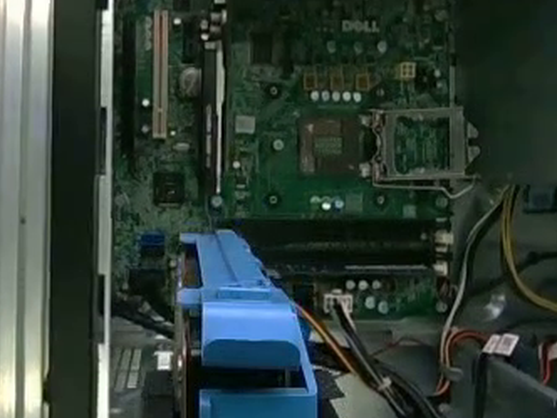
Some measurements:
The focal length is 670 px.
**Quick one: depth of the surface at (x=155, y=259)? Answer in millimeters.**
448 mm

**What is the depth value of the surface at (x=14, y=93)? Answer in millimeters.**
448 mm

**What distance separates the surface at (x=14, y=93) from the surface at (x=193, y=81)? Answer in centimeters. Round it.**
13 cm

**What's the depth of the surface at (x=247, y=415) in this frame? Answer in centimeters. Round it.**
12 cm

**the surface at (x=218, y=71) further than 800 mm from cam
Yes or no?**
no

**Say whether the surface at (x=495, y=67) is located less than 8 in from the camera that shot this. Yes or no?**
no

